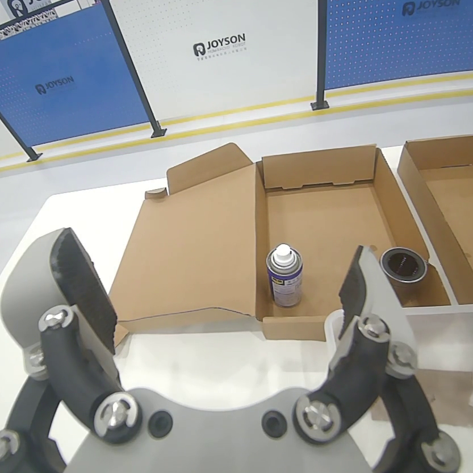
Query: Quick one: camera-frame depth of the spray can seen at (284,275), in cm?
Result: Approximately 32.5 centimetres.
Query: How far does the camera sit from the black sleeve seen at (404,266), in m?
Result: Approximately 0.330 metres.
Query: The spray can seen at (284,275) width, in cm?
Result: Approximately 4.1 centimetres.
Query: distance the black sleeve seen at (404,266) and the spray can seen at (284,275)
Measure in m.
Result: Approximately 0.152 metres.
